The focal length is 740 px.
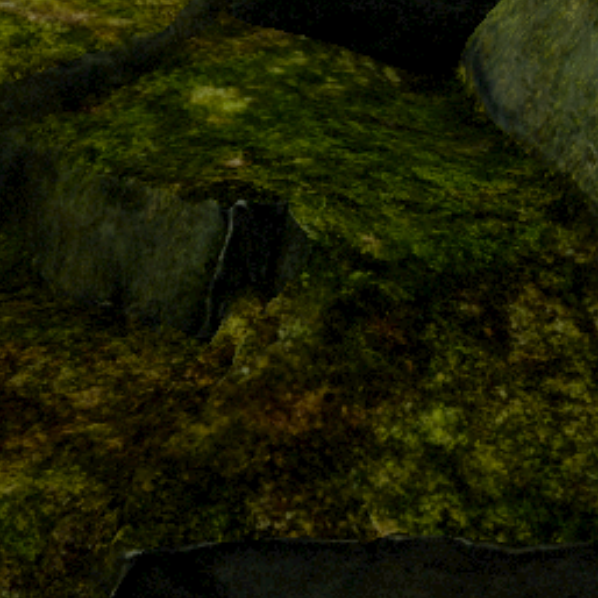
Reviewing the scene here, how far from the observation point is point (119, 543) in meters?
1.53

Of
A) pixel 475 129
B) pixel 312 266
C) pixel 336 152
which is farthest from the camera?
pixel 475 129

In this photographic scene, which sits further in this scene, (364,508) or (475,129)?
(475,129)

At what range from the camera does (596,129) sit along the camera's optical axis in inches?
79.3

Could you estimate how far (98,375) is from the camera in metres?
2.08

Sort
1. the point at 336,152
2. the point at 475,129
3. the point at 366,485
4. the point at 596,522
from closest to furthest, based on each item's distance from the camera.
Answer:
1. the point at 596,522
2. the point at 366,485
3. the point at 336,152
4. the point at 475,129

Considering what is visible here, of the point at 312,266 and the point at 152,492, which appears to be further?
the point at 312,266

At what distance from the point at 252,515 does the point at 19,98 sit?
1.96m

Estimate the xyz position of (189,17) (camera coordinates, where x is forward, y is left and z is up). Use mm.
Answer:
(3373, 482, 1285)

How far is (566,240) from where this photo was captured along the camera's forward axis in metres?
1.97

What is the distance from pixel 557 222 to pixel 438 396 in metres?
0.68

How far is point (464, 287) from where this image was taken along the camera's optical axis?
6.11ft

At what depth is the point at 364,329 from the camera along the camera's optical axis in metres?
1.80

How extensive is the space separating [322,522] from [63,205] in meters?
1.61

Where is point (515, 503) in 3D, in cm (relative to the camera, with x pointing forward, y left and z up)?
(150, -44, -41)

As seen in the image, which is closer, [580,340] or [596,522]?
[596,522]

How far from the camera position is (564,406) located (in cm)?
164

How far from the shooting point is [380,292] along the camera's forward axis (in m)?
1.87

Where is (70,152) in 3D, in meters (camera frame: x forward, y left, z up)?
(2.70, 0.78, 0.52)

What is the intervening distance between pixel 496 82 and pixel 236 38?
4.34 feet

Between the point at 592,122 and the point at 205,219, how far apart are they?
3.77 ft

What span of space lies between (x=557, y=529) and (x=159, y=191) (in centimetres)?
148

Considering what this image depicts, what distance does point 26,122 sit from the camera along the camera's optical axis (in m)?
2.83
